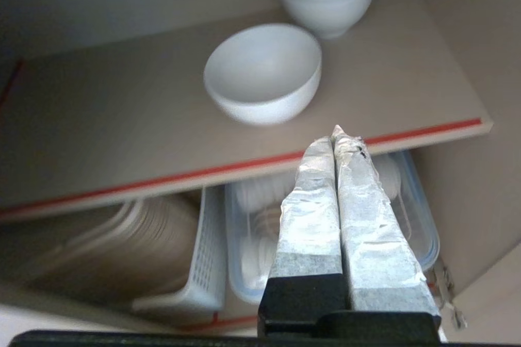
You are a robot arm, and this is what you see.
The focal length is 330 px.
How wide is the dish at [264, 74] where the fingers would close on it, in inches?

Around 4.7 inches

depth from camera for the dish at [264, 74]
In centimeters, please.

Around 37.1 centimeters

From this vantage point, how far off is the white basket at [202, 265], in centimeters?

Around 56.5 centimeters

